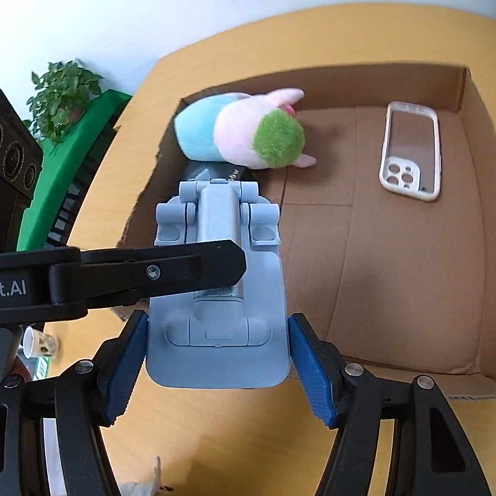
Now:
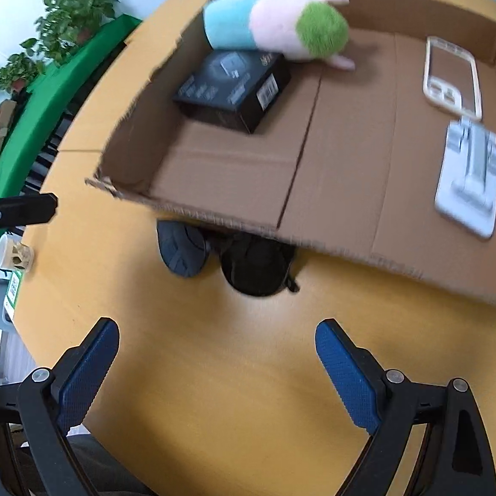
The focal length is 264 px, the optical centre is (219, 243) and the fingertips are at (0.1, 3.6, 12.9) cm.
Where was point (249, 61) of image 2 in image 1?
[219, 178]
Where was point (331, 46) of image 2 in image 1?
[287, 159]
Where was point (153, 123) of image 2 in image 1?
[146, 241]
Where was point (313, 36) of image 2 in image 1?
[269, 154]
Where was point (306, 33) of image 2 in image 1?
[263, 151]
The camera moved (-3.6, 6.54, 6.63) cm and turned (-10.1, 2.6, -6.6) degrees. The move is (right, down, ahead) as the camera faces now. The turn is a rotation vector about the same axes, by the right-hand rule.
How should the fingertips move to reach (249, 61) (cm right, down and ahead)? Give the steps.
Same point in image 1: (219, 178)
Lens distortion: too large to triangulate
Estimated depth ≈ 24.0 cm
Right of the camera ≈ 3.3 cm
Down from the camera ≈ -20.2 cm
From the fingertips = (right, down, depth) - fingertips = (3.3, -20.2, 24.0) - (0.1, 3.6, 12.9) = (3.2, -23.8, 11.1) cm
Is that point where the fingertips would close? no
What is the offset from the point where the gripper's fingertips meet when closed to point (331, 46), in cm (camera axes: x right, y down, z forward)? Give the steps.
Same point in image 1: (287, 159)
Lens distortion: too large to triangulate
Estimated depth ≈ 19.3 cm
Right of the camera ≈ 11.4 cm
Down from the camera ≈ -20.0 cm
From the fingertips = (right, down, depth) - fingertips = (11.4, -20.0, 19.3) - (0.1, 3.6, 12.9) = (11.3, -23.6, 6.4) cm
Is that point where the fingertips would close? no
